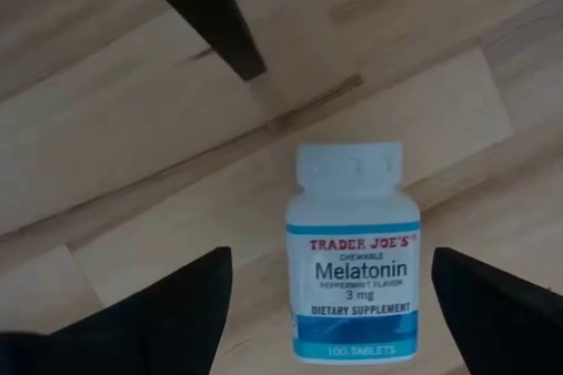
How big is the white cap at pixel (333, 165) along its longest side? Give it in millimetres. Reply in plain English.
The longest measurement of the white cap at pixel (333, 165) is around 37 millimetres.
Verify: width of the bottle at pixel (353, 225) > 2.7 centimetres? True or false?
true
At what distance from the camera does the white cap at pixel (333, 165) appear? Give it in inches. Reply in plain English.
In camera coordinates, the white cap at pixel (333, 165) has a depth of 4.8 inches.
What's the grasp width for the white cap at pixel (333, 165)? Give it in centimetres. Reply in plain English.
A grasp on the white cap at pixel (333, 165) requires a jaw opening of about 1.4 centimetres.
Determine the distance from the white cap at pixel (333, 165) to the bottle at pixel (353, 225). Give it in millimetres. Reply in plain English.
In the real scene, the white cap at pixel (333, 165) and the bottle at pixel (353, 225) are separated by 21 millimetres, point to point.
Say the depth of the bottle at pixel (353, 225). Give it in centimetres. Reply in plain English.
The camera sees the bottle at pixel (353, 225) at a depth of 12.2 centimetres.
